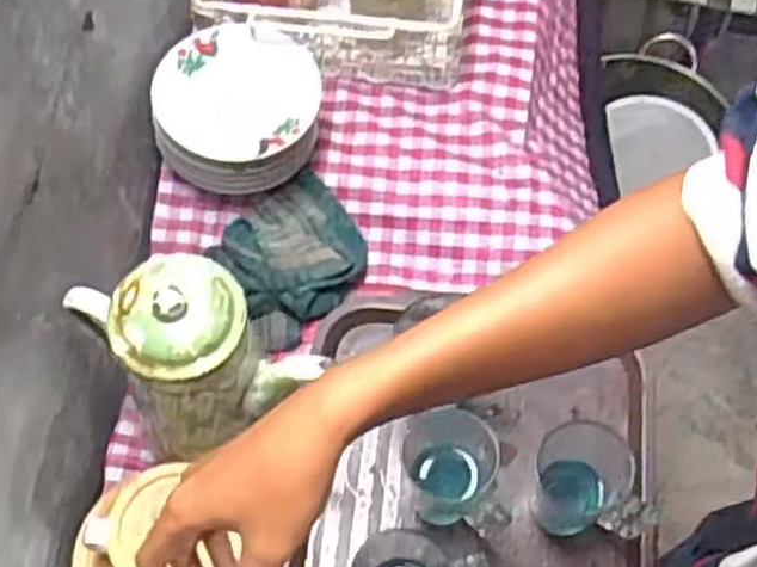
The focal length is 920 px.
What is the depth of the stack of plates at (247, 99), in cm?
85.3
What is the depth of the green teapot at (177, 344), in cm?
71.6
